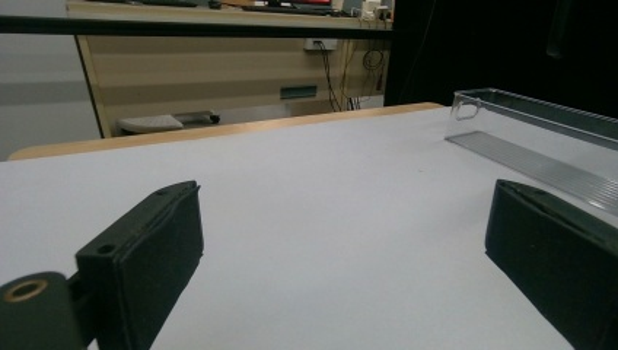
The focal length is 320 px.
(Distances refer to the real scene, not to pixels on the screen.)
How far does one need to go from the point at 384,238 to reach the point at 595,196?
0.846ft

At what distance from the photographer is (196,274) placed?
0.726 ft

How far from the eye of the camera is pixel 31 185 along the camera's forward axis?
1.000 feet

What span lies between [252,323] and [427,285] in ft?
0.41

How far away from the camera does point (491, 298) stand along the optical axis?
220 mm

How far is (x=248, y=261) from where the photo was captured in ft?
0.78

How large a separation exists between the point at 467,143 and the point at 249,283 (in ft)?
1.26

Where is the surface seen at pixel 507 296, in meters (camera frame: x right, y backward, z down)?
(0.140, -0.221, 0.086)

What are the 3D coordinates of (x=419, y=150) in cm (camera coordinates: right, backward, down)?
(15.5, -45.0, -3.5)

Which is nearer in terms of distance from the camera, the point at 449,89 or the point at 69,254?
the point at 69,254

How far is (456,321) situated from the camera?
0.20 meters

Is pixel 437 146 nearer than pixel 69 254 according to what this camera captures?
No

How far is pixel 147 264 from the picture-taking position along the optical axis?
0.07m

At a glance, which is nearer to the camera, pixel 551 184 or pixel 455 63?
pixel 551 184

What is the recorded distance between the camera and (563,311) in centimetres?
7.1

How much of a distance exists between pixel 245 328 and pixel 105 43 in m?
1.36

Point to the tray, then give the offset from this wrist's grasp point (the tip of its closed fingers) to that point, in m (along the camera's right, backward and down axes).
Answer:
(540, 139), offset (0.267, -0.264, -0.051)

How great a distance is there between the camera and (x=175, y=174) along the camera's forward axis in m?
0.35
